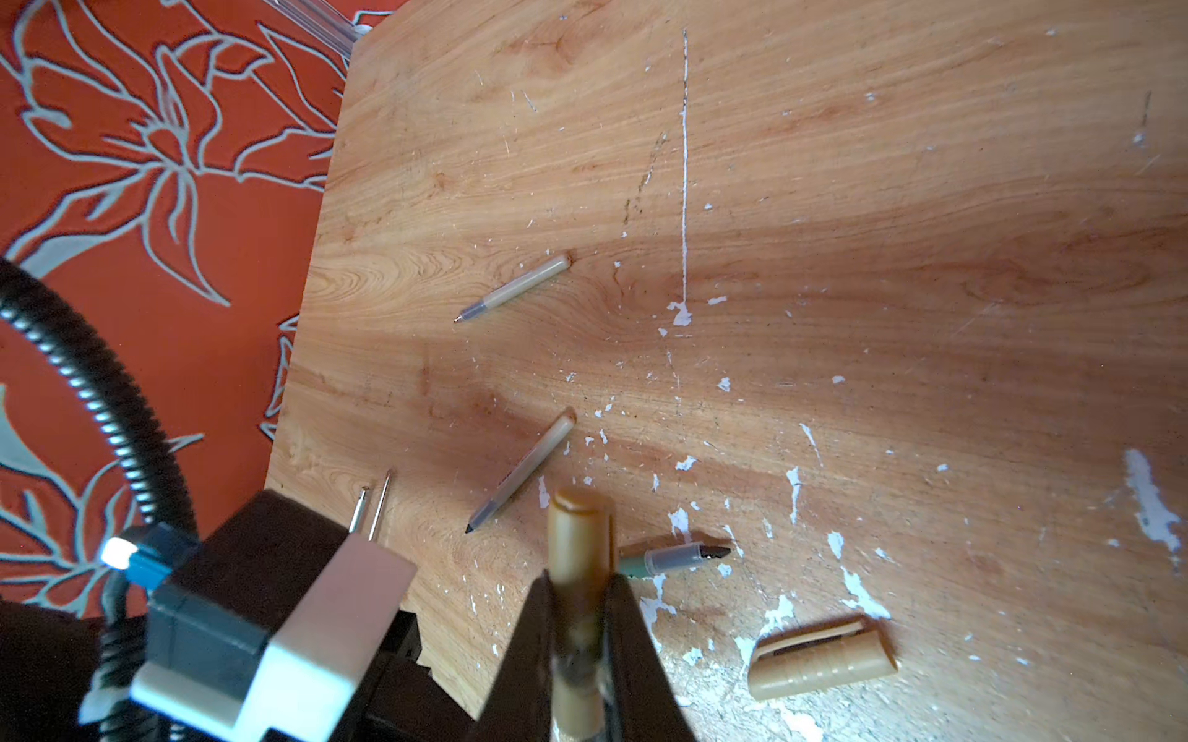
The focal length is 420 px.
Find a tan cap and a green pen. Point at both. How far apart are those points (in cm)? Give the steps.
Tan cap: at (839, 655), depth ≈ 16.5 cm
Green pen: at (653, 562), depth ≈ 21.6 cm
Gap across the image ≈ 6.6 cm
Depth gap = 21.6 - 16.5 = 5.1 cm
Total distance = √(gap across the image² + depth gap²) = √(6.6² + 5.1²) = 8.3 cm
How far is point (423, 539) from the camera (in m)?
0.34
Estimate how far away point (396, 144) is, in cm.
48.0
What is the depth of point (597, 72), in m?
0.31
